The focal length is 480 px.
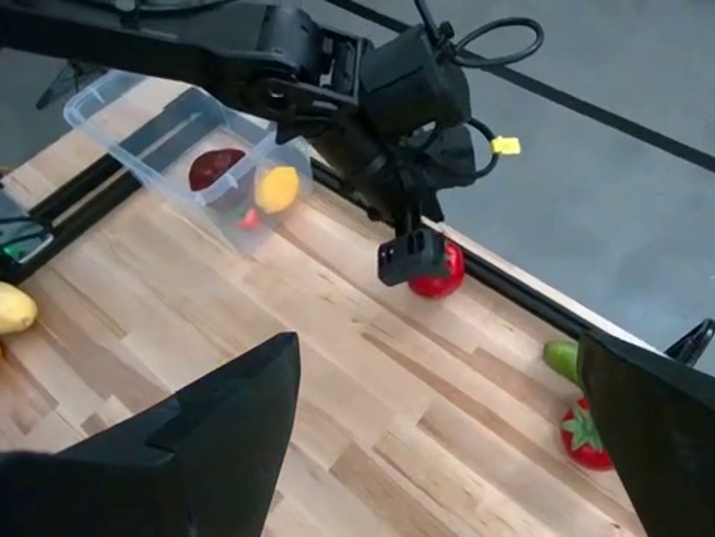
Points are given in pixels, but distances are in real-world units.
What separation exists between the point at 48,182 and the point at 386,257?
57.9 centimetres

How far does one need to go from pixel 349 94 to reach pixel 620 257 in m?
1.44

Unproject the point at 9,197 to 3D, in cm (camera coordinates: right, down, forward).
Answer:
(-48.6, -9.9, 72.2)

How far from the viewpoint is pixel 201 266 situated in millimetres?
642

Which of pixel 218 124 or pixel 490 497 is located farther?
pixel 218 124

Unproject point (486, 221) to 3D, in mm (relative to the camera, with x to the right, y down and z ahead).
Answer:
(447, -162, 1637)

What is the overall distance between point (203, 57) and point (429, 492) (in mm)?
427

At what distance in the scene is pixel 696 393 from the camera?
6.9 centimetres

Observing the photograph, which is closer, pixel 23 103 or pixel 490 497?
pixel 490 497

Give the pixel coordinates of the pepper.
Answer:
(589, 433)

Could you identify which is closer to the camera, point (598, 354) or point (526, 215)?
point (598, 354)

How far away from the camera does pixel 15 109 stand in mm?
2225

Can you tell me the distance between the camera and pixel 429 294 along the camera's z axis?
54.6 centimetres

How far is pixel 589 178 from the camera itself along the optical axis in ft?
5.49

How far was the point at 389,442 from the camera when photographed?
1.647ft

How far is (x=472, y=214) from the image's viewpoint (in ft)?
5.46

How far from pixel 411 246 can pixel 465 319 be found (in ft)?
0.60

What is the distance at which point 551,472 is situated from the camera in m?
0.47
